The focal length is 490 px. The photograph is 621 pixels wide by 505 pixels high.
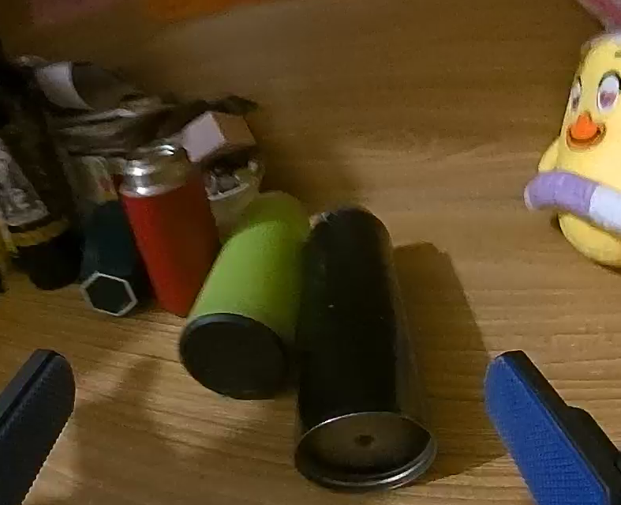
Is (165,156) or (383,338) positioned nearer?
(383,338)

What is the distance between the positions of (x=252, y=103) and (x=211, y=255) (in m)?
0.196

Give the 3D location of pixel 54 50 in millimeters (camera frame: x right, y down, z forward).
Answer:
(-320, -251, 511)

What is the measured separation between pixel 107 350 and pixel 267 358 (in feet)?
0.503

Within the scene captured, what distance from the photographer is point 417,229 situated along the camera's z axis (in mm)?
439

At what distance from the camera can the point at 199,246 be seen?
349 mm

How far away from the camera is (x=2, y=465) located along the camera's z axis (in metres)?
0.072

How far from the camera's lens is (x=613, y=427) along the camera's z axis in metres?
0.218

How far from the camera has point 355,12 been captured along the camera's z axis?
1.338 feet

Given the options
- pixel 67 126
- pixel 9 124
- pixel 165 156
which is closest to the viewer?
pixel 165 156

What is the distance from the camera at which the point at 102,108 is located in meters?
0.450

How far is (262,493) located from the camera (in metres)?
0.228

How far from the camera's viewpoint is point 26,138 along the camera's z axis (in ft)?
1.212

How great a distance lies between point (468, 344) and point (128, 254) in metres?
0.264

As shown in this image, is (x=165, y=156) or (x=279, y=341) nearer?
(x=279, y=341)

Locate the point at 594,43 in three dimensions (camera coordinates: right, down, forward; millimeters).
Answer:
(218, -152, 297)

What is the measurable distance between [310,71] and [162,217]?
0.727ft
